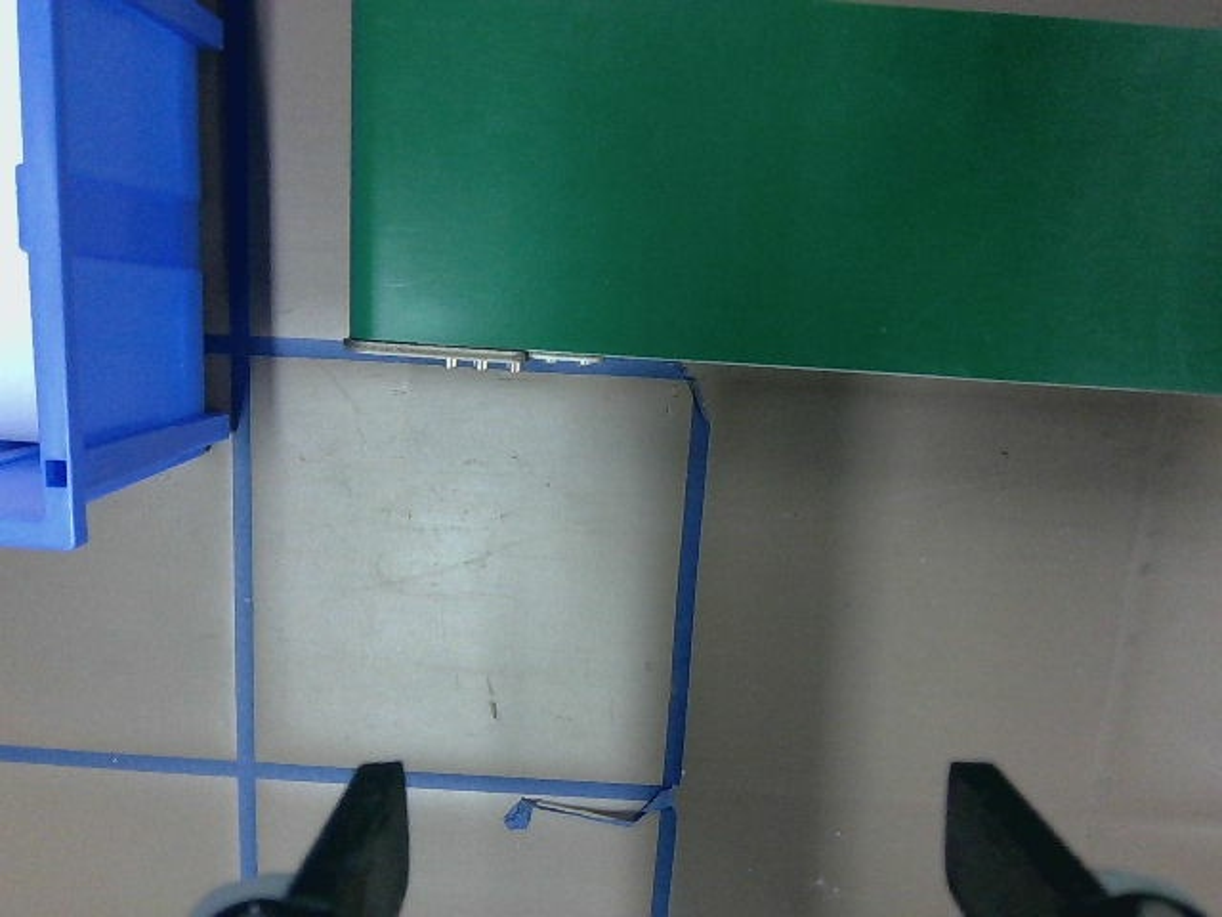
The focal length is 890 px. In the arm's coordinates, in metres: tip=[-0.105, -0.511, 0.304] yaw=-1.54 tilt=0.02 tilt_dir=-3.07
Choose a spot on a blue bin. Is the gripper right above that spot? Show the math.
Blue bin: pixel (107, 176)
Where the gripper would land: (643, 491)
Offset right in the image ~ -0.214 m
Offset up in the image ~ 0.150 m
Image right, in the arm's axes = (cos(yaw), sin(yaw)) = (cos(-1.54), sin(-1.54)) = (0.031, -1.000)
Image up, in the arm's axes = (-sin(yaw), cos(yaw)) = (1.000, 0.031)
Move = offset right * image right + offset up * image up = -0.214 * (0.031, -1.000) + 0.150 * (1.000, 0.031) = (0.143, 0.219) m
Goal = tip + move = (-0.105, -0.511) + (0.143, 0.219) = (0.038, -0.292) m
Distance to move = sqrt(0.143**2 + 0.219**2) = 0.262 m
Lined up (within 0.02 m)? 0.262 >= 0.02, so no
